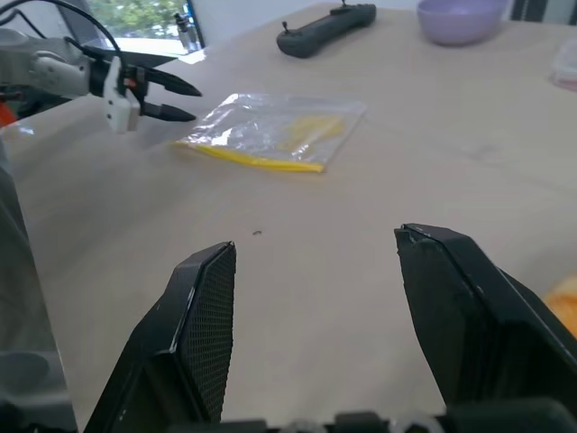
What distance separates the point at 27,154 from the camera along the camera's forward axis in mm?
511

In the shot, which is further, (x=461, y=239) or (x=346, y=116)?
(x=346, y=116)

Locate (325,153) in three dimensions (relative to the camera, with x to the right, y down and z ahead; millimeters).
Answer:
(42, -65, 373)

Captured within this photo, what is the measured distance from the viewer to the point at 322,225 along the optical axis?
0.301m

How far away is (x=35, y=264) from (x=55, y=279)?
40mm

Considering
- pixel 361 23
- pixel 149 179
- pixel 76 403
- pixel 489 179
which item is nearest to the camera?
pixel 76 403

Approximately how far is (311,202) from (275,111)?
191 mm

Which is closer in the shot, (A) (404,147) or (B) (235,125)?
(A) (404,147)

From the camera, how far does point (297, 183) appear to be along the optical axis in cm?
35.1

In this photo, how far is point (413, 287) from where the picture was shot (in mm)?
89

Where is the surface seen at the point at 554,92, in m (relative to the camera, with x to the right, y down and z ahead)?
(0.293, -0.134, 0.383)

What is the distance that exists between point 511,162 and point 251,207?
236 millimetres

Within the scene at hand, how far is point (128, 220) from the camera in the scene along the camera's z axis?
1.175 feet

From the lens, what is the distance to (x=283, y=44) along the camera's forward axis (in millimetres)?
610

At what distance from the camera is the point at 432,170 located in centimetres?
32.4

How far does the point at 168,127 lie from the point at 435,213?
0.368 meters

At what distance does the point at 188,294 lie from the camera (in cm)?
6.9

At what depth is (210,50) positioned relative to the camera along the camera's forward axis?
0.740m

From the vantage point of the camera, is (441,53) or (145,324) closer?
(145,324)

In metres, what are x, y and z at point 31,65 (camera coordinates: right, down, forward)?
(-0.295, -0.175, 0.408)

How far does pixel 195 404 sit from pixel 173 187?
345 mm

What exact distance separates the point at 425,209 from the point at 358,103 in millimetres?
205

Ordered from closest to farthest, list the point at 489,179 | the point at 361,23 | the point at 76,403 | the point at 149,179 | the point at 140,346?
the point at 140,346, the point at 76,403, the point at 489,179, the point at 149,179, the point at 361,23
